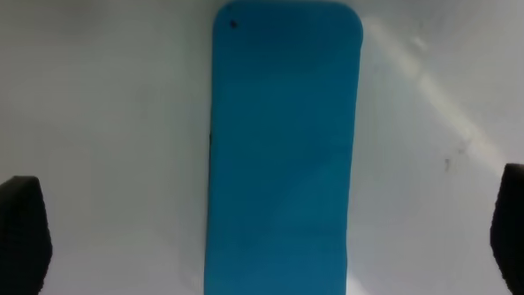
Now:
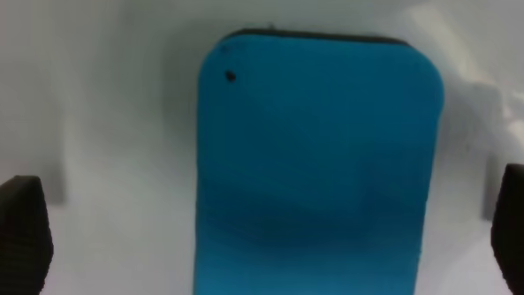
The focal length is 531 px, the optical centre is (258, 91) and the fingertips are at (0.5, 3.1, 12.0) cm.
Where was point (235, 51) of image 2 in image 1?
[236, 8]
